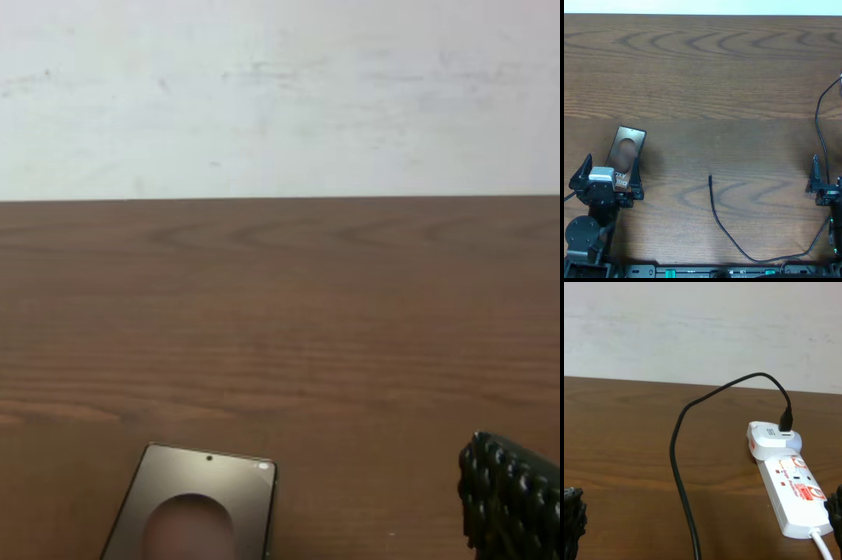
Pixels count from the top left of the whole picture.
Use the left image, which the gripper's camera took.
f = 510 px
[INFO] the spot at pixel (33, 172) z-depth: 56.2 cm.
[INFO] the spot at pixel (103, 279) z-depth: 44.1 cm.
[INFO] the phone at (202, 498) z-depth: 25.5 cm.
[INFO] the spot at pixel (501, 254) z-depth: 52.9 cm.
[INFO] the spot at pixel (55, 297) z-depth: 41.2 cm.
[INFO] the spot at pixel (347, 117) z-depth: 59.4 cm.
